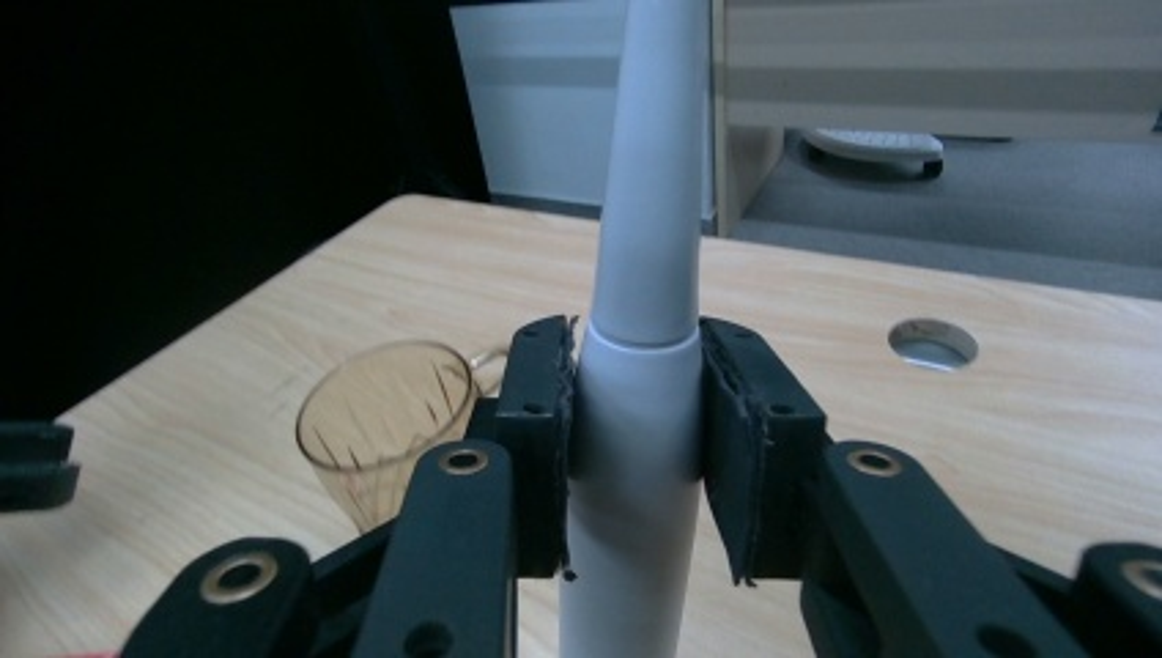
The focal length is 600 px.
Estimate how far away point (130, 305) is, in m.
1.193
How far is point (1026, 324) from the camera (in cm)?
36.9
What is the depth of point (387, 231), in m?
0.605
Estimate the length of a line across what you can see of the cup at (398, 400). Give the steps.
Actual size ~ 7.8 cm
Edge pixels: (325, 486), (445, 346)
Apparent size = sqrt((445 - 325)**2 + (486 - 346)**2) = 184 px
